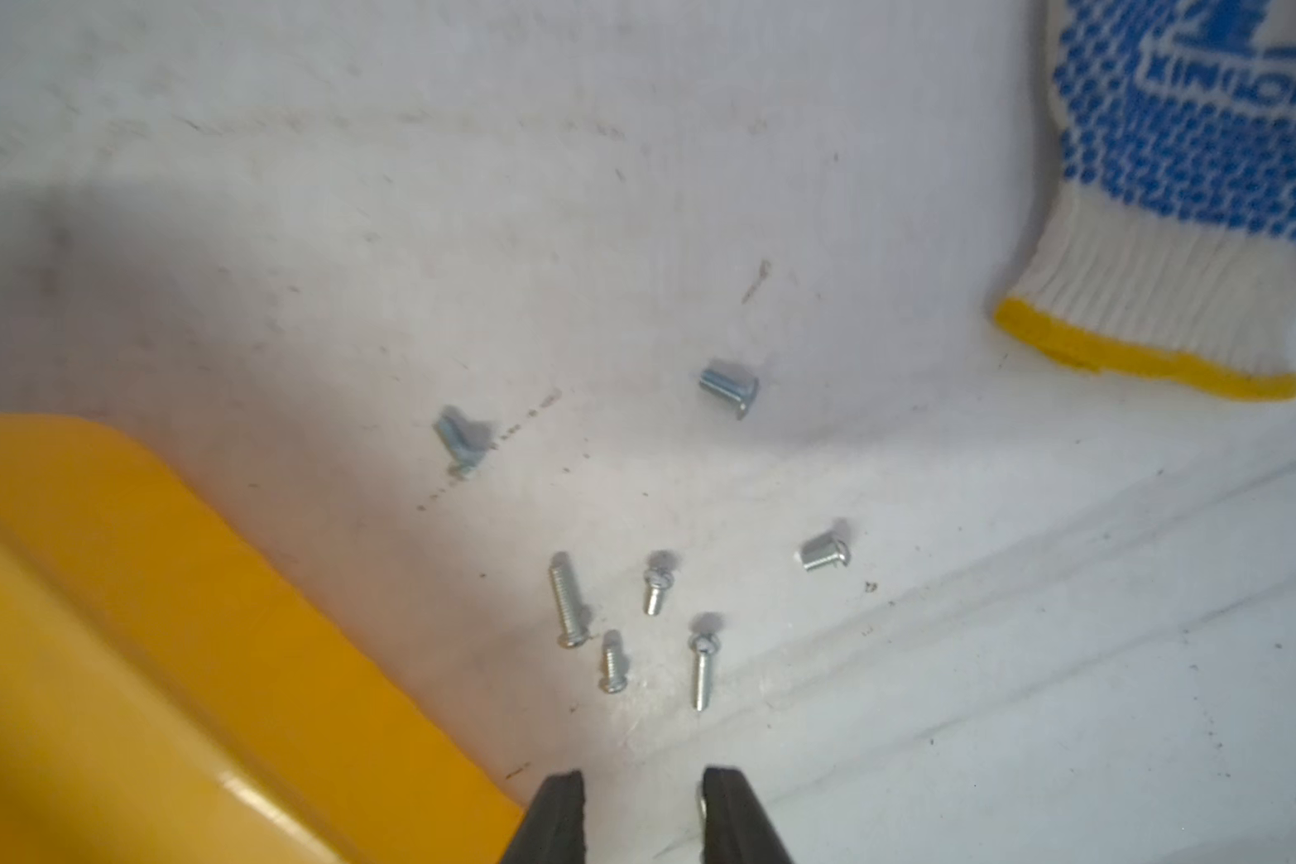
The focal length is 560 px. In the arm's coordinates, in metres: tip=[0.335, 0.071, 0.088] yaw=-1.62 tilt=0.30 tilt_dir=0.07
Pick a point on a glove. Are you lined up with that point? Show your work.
Glove: at (1252, 118)
Where the gripper would land: (651, 618)
Error right in the picture ≈ 0.143 m
Error up in the picture ≈ 0.126 m
Picture right, in the arm's axes = (cos(yaw), sin(yaw)) = (cos(-1.62), sin(-1.62)) = (-0.049, -0.999)
Picture up, in the arm's axes = (-sin(yaw), cos(yaw)) = (0.999, -0.049)
Move = error right · picture right + error up · picture up = 0.143 · (-0.049, -0.999) + 0.126 · (0.999, -0.049) = (0.119, -0.149) m
Goal = tip + move = (0.335, 0.071) + (0.119, -0.149) = (0.454, -0.078) m
Length of the move = √(0.119² + (-0.149)²) = 0.191 m
Lined up (within 0.02 m)? 0.191 ≥ 0.02, so no
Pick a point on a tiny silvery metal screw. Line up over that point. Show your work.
Tiny silvery metal screw: at (573, 626)
Where the gripper would land: (651, 618)
Error right in the picture ≈ -0.024 m
Error up in the picture ≈ -0.001 m
Picture right, in the arm's axes = (cos(yaw), sin(yaw)) = (cos(-1.62), sin(-1.62)) = (-0.049, -0.999)
Picture up, in the arm's axes = (-sin(yaw), cos(yaw)) = (0.999, -0.049)
Move = error right · picture right + error up · picture up = -0.024 · (-0.049, -0.999) + (-0.001) · (0.999, -0.049) = (0.000, 0.024) m
Goal = tip + move = (0.335, 0.071) + (0.000, 0.024) = (0.335, 0.095) m
Length of the move = √(0.000² + 0.024²) = 0.024 m
Lined up to begin with (within 0.02 m)? 0.024 ≥ 0.02, so no
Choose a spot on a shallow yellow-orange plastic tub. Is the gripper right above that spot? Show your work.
Shallow yellow-orange plastic tub: at (160, 798)
Where the gripper would land: (651, 618)
Error right in the picture ≈ -0.165 m
Error up in the picture ≈ -0.061 m
Picture right, in the arm's axes = (cos(yaw), sin(yaw)) = (cos(-1.62), sin(-1.62)) = (-0.049, -0.999)
Picture up, in the arm's axes = (-sin(yaw), cos(yaw)) = (0.999, -0.049)
Move = error right · picture right + error up · picture up = -0.165 · (-0.049, -0.999) + (-0.061) · (0.999, -0.049) = (-0.053, 0.168) m
Goal = tip + move = (0.335, 0.071) + (-0.053, 0.168) = (0.282, 0.239) m
Length of the move = √((-0.053)² + 0.168²) = 0.176 m
Lined up (within 0.02 m)? 0.176 ≥ 0.02, so no
